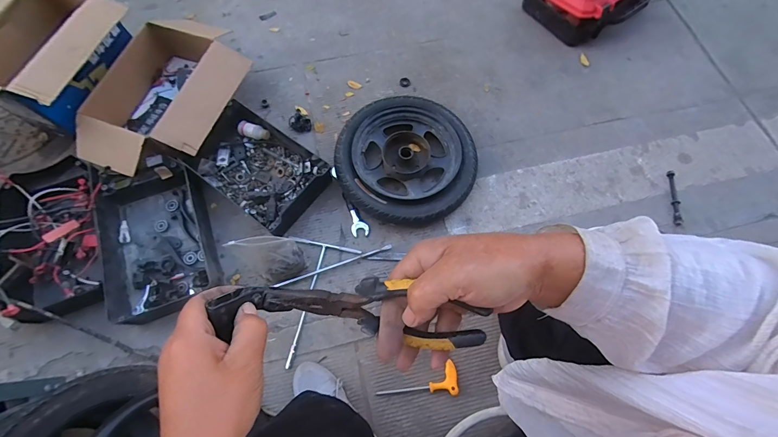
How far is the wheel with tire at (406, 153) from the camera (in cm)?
86.2
